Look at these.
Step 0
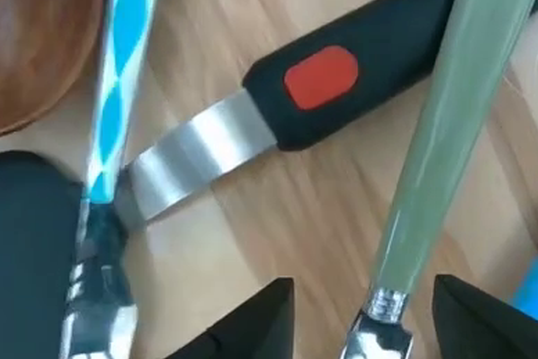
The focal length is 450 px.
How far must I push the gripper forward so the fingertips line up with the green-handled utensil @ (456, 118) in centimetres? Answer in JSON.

{"value_cm": 2.7}

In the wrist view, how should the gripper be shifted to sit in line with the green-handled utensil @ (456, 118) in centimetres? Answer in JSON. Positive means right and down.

{"right_cm": 2.5, "down_cm": -4.0}

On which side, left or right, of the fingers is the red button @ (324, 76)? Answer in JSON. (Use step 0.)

{"value": "left"}

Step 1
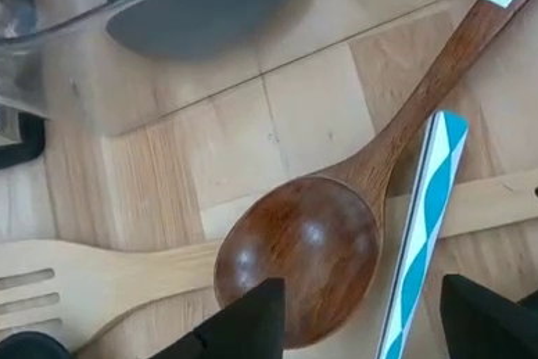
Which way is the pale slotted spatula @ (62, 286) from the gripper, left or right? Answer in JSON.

{"value": "left"}

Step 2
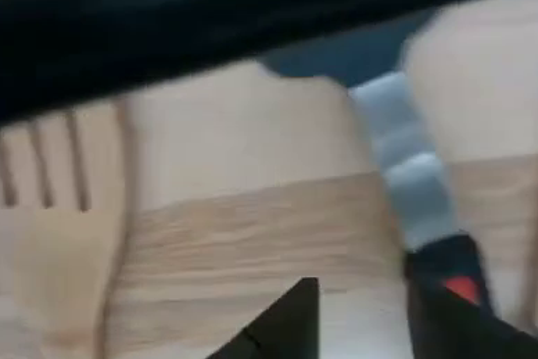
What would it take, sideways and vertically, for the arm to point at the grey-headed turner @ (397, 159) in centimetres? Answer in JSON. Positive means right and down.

{"right_cm": 1.1, "down_cm": -2.5}

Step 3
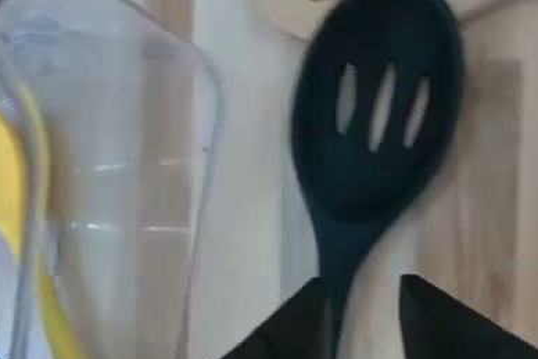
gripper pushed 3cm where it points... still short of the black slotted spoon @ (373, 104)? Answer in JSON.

{"value": true}

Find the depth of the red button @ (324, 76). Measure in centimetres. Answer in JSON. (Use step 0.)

{"value_cm": 11.8}

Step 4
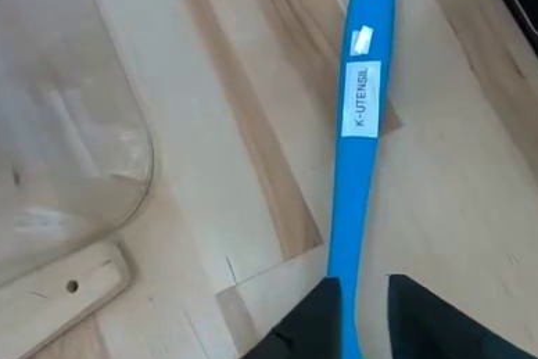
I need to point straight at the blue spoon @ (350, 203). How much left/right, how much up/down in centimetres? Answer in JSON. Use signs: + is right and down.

{"right_cm": -0.3, "down_cm": -1.0}

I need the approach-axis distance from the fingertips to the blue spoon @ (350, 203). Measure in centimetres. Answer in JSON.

{"value_cm": 4.4}

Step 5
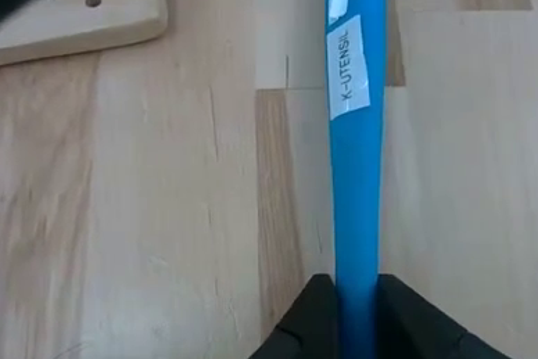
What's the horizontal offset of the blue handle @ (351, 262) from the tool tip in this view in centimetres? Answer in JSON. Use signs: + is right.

{"right_cm": -0.5}

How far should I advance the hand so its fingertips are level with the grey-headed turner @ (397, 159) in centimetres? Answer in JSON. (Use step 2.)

{"value_cm": 3.8}

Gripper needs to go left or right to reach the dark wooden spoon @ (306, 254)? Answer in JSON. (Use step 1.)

{"value": "left"}

